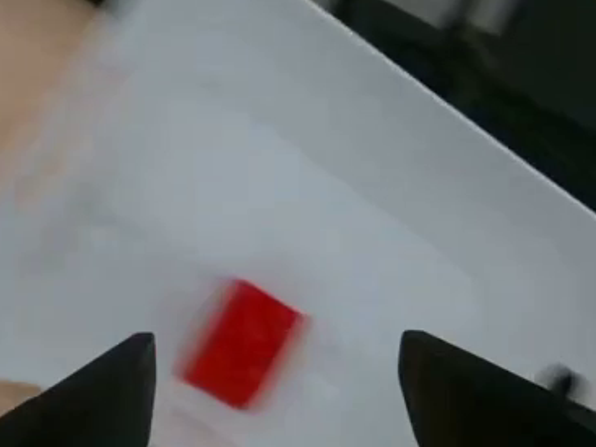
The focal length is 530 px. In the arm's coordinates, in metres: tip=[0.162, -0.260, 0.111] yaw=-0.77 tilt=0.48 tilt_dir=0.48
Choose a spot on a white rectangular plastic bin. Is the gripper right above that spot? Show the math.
White rectangular plastic bin: pixel (483, 212)
Spot straight below the gripper: (207, 332)
Gap right in the image ≈ 0.130 m
Gap up in the image ≈ 0.055 m
Image right, in the arm's axes = (cos(yaw), sin(yaw)) = (cos(-0.77), sin(-0.77)) = (0.718, -0.696)
Image up, in the arm's axes = (-sin(yaw), cos(yaw)) = (0.696, 0.718)
Move = gap right × image right + gap up × image up = 0.130 × (0.718, -0.696) + 0.055 × (0.696, 0.718) = (0.132, -0.051) m
Goal = tip + move = (0.162, -0.260) + (0.132, -0.051) = (0.294, -0.311) m
Distance to move = √(0.132² + (-0.051)²) = 0.142 m
Lined up (within 0.02 m)? 0.142 ≥ 0.02, so no
